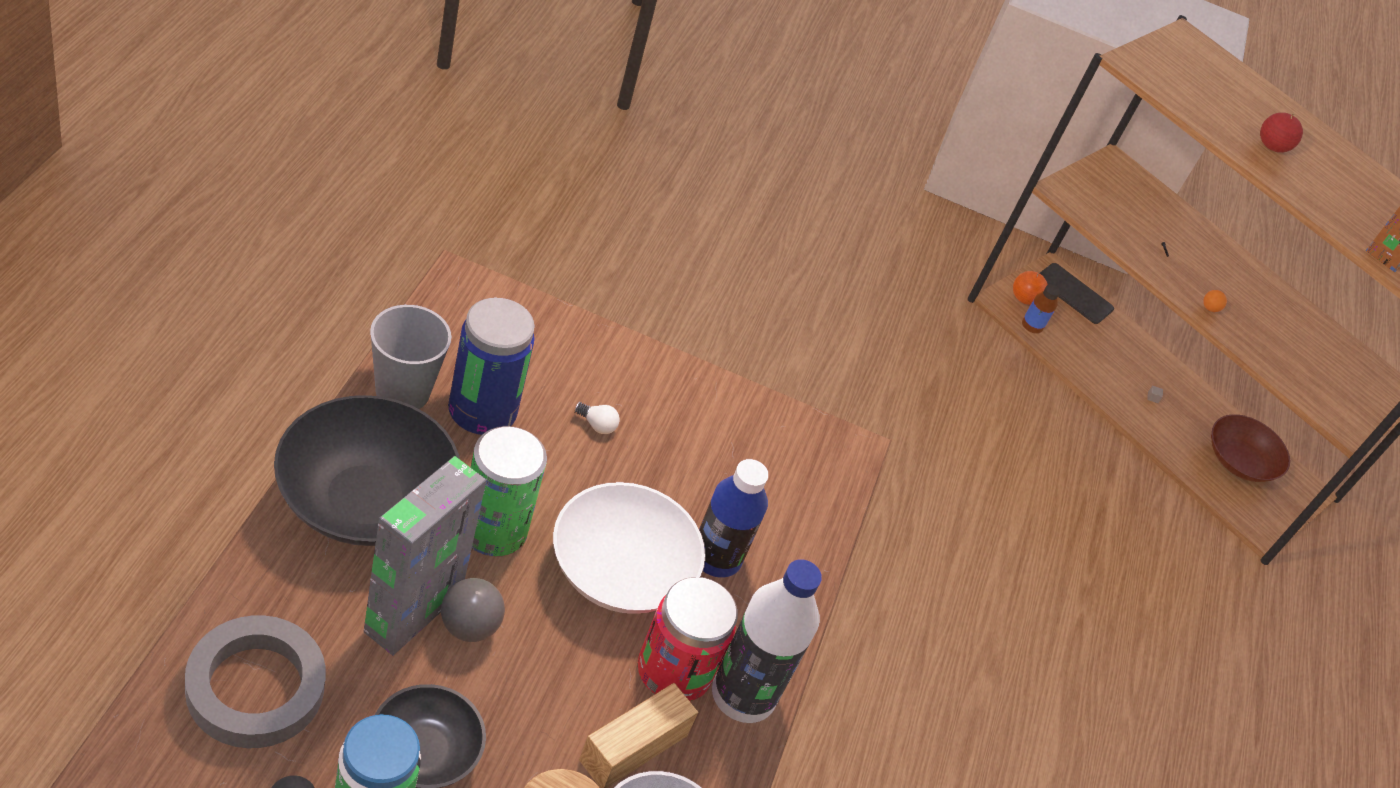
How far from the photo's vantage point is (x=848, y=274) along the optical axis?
120.53 inches

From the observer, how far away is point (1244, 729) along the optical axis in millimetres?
2557

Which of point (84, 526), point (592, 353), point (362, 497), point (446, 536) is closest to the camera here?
point (446, 536)

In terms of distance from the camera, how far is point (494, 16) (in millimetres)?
3336

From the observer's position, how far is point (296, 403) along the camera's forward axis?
99.79 inches

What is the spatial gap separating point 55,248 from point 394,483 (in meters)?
1.438

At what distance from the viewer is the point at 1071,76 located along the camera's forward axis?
2.998m

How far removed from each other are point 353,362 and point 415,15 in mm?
995

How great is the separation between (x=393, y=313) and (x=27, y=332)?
4.125 ft

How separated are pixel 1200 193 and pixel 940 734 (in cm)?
167.7

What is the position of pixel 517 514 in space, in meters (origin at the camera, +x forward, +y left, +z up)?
(1.412, 0.167, -0.110)

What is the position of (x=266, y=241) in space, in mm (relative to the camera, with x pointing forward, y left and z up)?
(2753, 773, 272)

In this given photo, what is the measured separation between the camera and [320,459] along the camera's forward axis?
1.473 m

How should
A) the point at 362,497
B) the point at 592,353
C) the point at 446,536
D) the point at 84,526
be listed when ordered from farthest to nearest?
1. the point at 84,526
2. the point at 592,353
3. the point at 362,497
4. the point at 446,536

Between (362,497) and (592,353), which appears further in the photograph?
(592,353)

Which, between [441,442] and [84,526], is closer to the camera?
[441,442]

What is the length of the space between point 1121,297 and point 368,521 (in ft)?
7.065

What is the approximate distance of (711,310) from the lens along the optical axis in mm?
2904

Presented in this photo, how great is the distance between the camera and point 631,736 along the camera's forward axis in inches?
52.00

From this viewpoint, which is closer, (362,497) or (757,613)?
(757,613)

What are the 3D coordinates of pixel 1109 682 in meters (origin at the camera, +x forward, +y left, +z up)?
(2.554, -0.678, -0.477)

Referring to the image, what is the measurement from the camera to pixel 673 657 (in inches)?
53.08

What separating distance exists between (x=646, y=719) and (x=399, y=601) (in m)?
0.235
